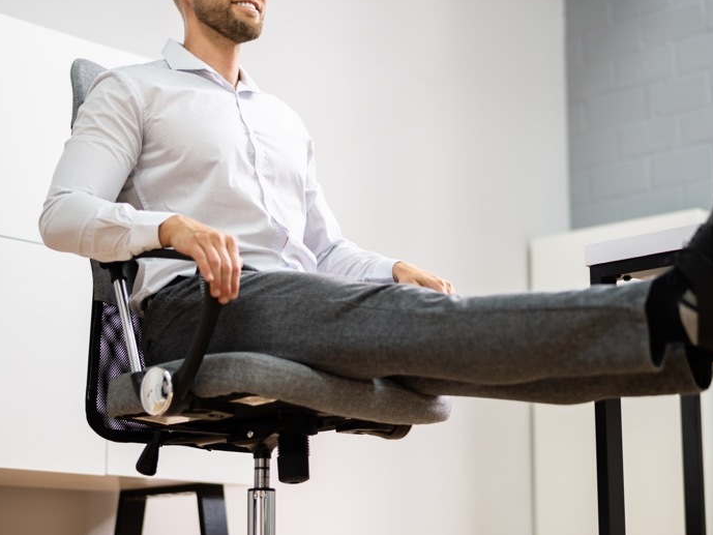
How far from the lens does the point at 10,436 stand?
9.18 feet

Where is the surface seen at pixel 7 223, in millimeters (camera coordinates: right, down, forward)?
(-732, -94, 2856)

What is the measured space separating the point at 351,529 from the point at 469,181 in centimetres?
128

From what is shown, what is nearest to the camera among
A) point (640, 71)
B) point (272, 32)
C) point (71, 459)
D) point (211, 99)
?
point (211, 99)

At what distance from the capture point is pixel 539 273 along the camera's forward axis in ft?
15.0

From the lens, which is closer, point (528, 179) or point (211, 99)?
point (211, 99)

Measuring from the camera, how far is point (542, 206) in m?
4.78

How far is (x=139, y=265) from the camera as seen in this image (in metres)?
2.09

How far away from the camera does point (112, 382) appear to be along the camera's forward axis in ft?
6.98

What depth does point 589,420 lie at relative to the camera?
4.26 m

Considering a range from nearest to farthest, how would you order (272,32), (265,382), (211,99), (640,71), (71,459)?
(265,382)
(211,99)
(71,459)
(272,32)
(640,71)

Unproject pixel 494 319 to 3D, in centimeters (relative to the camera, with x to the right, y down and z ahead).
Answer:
(18, 7, 170)

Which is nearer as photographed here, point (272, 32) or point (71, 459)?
point (71, 459)

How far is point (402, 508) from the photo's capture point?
410 cm

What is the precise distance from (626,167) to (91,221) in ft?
9.91

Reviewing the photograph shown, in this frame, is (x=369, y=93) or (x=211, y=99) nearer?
(x=211, y=99)

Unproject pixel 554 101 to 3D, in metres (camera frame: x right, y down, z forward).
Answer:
(0.73, -0.61, 4.93)

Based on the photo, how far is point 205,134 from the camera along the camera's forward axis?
2.32 m

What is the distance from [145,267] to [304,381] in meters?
0.45

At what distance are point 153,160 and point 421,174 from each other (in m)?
2.14

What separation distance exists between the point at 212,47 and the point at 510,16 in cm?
249

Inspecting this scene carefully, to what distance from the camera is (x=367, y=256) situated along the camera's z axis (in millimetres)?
2502

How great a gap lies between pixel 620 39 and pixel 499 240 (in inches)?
35.7
